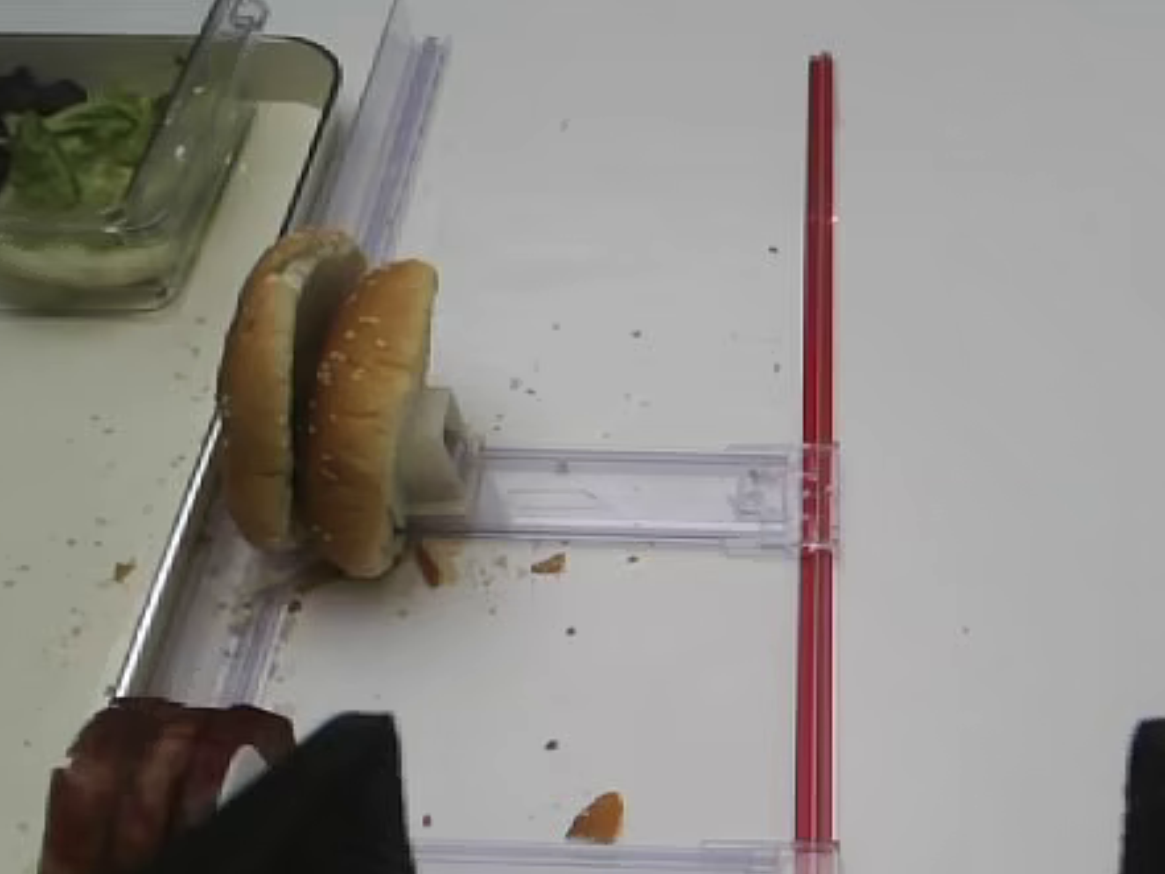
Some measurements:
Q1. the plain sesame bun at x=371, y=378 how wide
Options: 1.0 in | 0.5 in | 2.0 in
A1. 1.0 in

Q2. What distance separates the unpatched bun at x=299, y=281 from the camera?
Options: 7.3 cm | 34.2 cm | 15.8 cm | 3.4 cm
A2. 34.2 cm

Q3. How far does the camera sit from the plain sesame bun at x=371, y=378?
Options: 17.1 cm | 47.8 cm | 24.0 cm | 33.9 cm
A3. 33.9 cm

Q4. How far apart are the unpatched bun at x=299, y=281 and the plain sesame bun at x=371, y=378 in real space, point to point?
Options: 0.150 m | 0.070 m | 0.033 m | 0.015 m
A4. 0.033 m

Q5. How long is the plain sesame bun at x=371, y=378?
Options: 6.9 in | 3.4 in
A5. 3.4 in

